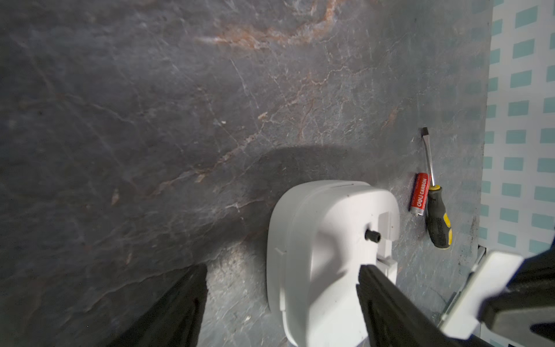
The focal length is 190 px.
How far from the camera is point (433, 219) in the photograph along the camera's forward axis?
0.258m

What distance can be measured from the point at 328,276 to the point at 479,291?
0.272 feet

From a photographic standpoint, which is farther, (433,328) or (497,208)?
(497,208)

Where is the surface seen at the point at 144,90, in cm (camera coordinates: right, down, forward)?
(-5.5, -3.0, 7.9)

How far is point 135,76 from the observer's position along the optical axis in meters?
0.077

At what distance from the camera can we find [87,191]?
71 mm

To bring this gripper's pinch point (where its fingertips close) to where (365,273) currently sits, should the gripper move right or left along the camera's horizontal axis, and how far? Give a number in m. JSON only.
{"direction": "right", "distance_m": 0.038}

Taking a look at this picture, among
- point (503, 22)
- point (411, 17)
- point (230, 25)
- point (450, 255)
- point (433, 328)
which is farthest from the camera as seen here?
point (503, 22)

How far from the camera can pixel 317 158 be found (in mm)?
140

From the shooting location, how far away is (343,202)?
0.101 metres

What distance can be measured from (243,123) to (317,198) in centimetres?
5.5

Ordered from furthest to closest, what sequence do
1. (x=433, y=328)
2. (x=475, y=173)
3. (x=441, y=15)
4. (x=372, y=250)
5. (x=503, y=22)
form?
(x=503, y=22) > (x=475, y=173) > (x=441, y=15) > (x=372, y=250) > (x=433, y=328)

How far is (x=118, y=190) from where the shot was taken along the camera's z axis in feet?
0.250

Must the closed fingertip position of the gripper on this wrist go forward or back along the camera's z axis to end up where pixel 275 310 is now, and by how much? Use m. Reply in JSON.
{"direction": "forward", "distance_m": 0.019}

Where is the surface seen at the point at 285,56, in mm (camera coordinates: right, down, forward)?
(3, -64, 119)

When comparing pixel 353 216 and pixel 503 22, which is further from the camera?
pixel 503 22

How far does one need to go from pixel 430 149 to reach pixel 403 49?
0.437 feet

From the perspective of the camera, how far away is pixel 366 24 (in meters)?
0.163

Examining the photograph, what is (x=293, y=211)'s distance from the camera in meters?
0.107

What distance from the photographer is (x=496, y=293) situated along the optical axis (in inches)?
4.05

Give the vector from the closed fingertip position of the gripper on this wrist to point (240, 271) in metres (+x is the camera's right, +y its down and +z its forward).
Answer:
(-0.022, 0.005, 0.016)

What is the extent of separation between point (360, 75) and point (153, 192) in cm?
16.8

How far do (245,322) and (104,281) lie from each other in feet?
0.251

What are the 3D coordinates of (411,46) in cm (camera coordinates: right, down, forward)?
(14.5, -12.5, 21.2)

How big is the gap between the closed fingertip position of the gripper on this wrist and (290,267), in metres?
0.008

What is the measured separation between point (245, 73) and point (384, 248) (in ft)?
0.450
